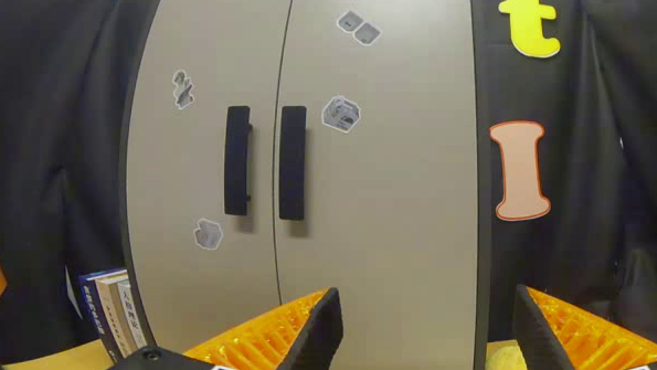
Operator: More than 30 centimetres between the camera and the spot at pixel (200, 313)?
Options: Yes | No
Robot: Yes
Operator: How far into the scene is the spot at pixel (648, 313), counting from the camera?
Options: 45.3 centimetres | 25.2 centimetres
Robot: 45.3 centimetres
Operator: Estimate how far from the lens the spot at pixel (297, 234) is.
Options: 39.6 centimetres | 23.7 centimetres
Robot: 39.6 centimetres
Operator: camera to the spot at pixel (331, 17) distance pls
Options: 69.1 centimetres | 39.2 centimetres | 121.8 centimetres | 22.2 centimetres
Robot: 39.2 centimetres
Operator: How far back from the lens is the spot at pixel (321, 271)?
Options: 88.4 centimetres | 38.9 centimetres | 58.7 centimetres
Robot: 38.9 centimetres
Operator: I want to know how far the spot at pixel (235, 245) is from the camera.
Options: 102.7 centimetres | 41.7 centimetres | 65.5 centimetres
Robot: 41.7 centimetres
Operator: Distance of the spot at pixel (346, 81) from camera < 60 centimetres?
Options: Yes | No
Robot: Yes
